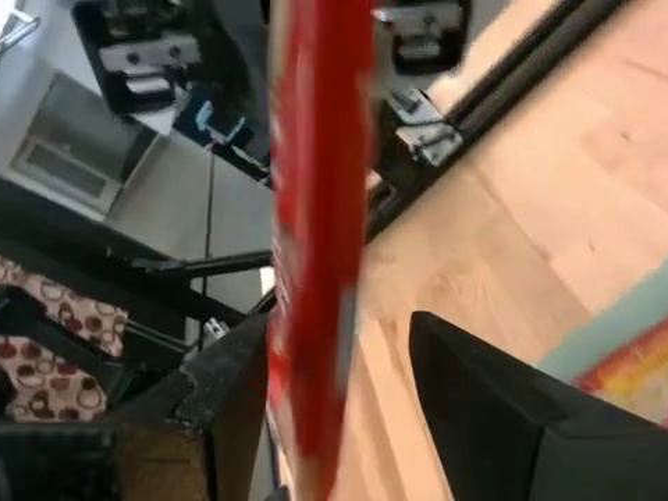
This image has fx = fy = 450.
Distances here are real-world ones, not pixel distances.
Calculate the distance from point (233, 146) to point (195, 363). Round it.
about 287 cm

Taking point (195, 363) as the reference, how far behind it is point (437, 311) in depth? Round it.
about 45 cm

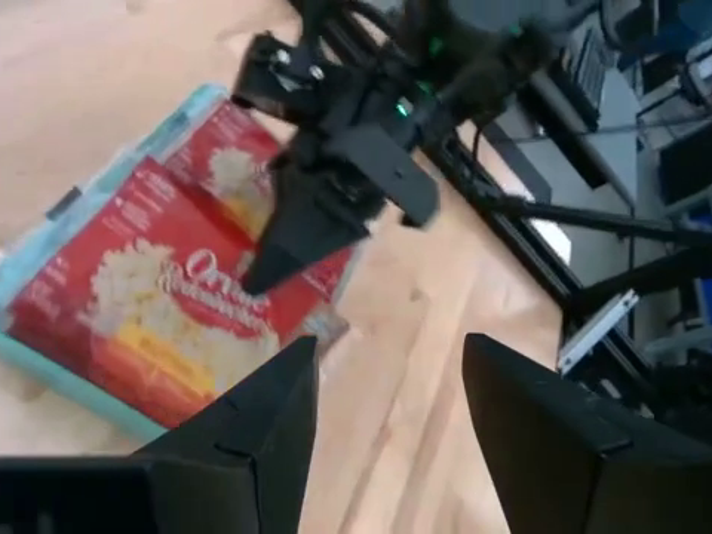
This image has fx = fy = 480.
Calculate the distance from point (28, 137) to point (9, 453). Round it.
about 22 cm

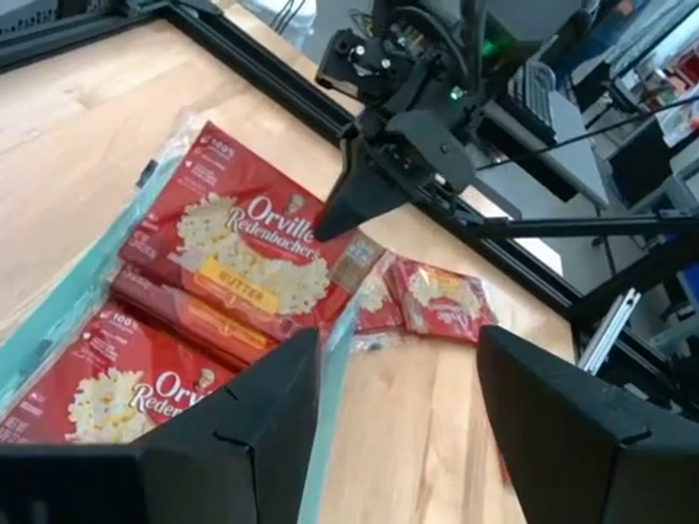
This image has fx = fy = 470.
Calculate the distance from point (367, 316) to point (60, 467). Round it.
about 43 cm

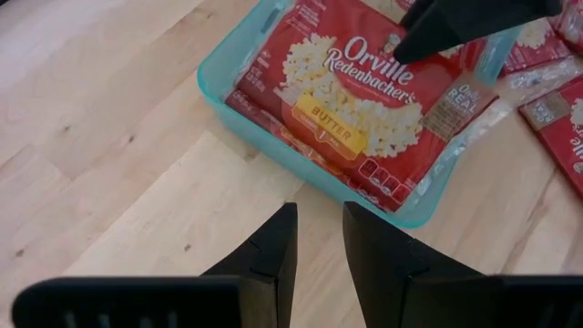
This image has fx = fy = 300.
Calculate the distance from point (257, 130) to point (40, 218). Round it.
about 18 cm

